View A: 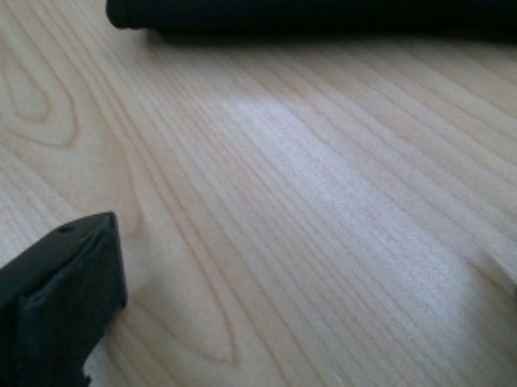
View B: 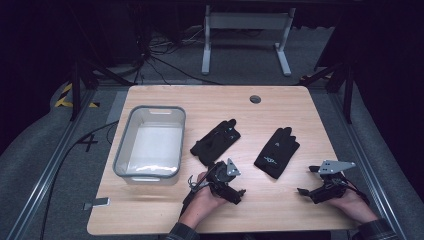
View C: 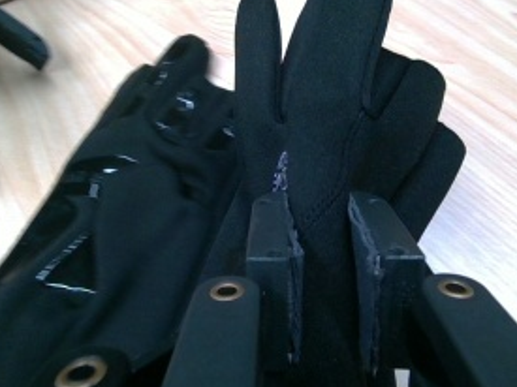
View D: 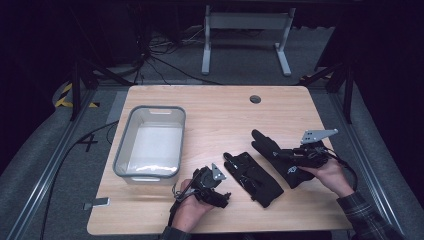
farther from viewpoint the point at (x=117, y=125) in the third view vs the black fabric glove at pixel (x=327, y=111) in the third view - The point at (x=117, y=125) in the third view.
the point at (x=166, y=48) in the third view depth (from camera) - 0.264m.
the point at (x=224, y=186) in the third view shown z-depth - 0.192m.
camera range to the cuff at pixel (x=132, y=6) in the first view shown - 0.122m.
